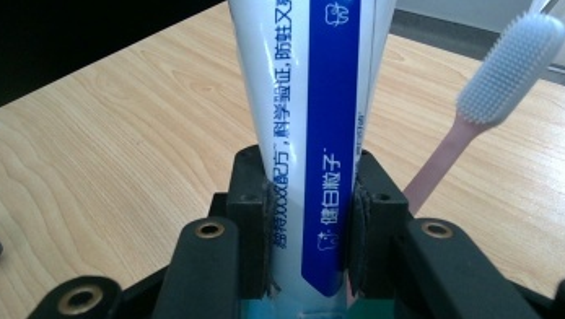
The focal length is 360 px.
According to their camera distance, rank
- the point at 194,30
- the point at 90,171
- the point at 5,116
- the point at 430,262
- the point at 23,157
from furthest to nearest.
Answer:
the point at 194,30, the point at 5,116, the point at 23,157, the point at 90,171, the point at 430,262

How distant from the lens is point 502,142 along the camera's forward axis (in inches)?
10.88

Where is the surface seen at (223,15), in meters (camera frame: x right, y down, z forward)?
(-0.080, -0.197, 0.476)

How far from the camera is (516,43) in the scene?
0.309 ft

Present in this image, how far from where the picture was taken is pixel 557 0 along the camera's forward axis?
63.22 inches

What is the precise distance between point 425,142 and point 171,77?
0.868 ft

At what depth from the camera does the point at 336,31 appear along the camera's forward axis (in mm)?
70

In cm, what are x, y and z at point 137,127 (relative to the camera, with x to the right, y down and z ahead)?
(-13.6, -3.0, 32.7)

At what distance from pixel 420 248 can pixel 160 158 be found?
0.264 metres

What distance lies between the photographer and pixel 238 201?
2.84 inches

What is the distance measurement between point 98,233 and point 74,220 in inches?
1.05

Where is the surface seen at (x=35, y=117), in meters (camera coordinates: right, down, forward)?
(-0.256, -0.043, 0.353)

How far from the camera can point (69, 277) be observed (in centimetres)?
22.6

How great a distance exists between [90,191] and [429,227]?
0.898 feet

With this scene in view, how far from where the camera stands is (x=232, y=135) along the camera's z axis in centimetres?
30.7

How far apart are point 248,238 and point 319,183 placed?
0.064 feet

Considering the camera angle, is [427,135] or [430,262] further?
[427,135]

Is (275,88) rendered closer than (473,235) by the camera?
Yes

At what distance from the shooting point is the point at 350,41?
0.232 feet

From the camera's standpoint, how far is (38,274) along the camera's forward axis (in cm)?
22.9

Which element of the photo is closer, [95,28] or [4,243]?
[4,243]

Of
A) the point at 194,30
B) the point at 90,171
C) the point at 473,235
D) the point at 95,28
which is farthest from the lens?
the point at 95,28

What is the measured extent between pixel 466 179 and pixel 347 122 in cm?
21.5
